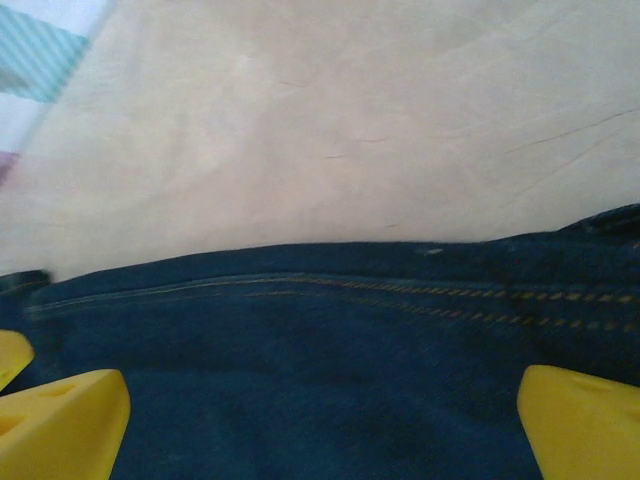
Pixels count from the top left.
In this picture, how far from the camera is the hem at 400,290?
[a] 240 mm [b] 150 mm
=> [b]
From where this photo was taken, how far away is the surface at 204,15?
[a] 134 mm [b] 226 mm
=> [b]
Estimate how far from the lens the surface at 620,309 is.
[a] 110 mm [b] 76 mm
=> [a]
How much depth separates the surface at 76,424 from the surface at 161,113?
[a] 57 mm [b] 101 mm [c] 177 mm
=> [c]
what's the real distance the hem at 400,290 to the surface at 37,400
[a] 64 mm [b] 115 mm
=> [b]
